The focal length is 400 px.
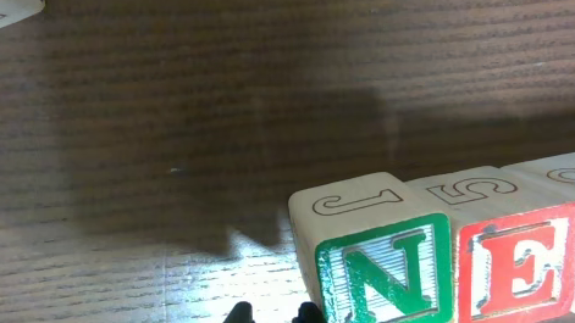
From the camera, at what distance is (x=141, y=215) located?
0.333ft

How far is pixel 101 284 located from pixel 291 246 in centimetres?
5.3

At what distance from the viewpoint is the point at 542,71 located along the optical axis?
0.112m

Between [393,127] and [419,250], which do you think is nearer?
[419,250]

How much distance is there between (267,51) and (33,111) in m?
0.057

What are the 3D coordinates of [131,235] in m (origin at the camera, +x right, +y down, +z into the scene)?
(-0.042, 0.020, 0.103)

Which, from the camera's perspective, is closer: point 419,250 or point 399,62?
point 419,250

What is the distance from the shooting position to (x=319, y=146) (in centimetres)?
10.6

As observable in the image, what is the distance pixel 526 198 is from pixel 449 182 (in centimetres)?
1.9

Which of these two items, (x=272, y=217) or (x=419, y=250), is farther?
(x=272, y=217)

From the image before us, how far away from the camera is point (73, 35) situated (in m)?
0.089

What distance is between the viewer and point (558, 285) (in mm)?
93

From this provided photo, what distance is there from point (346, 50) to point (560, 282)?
0.075m

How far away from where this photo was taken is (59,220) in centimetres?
9.8

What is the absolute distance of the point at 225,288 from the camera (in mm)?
111

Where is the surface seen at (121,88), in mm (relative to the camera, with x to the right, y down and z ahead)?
(-39, -17, 93)

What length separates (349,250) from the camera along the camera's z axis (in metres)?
0.081

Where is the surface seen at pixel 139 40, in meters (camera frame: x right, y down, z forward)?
(-0.034, -0.028, 0.091)

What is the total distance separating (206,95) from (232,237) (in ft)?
0.127

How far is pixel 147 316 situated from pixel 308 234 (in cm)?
5.8

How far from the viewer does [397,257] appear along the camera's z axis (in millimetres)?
83
